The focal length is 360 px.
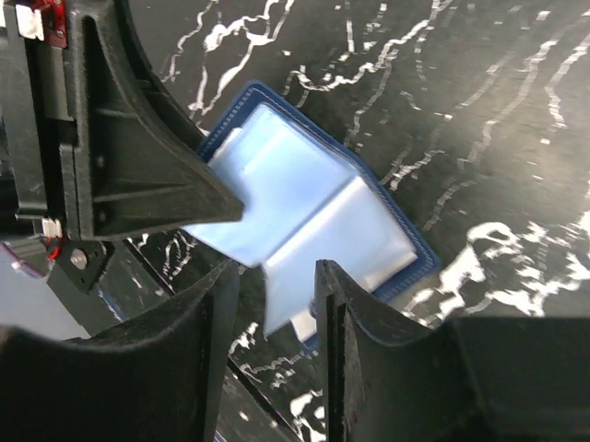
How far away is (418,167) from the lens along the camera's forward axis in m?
0.21

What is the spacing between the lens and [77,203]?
0.16 meters

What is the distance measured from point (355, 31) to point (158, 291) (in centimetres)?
25.8

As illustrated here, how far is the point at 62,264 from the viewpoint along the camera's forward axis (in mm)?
368

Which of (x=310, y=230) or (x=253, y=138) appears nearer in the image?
(x=253, y=138)

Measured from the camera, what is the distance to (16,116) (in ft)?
0.43

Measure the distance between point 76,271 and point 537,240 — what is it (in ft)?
1.27

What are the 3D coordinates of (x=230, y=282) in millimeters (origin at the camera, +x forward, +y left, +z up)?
(134, 24, -21)

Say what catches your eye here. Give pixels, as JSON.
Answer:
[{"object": "clear sleeve", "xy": [308, 226]}]

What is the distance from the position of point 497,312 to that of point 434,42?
0.15 metres

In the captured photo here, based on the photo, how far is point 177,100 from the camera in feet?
0.89

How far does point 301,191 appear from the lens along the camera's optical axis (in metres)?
0.21

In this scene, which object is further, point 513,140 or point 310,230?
point 310,230

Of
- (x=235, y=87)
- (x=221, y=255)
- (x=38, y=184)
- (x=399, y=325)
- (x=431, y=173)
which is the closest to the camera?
(x=399, y=325)

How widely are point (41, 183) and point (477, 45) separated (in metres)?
0.21

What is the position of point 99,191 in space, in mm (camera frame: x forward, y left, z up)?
(163, 89, 15)

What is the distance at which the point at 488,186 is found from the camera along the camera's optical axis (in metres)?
0.19

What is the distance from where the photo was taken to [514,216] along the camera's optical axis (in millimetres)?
189
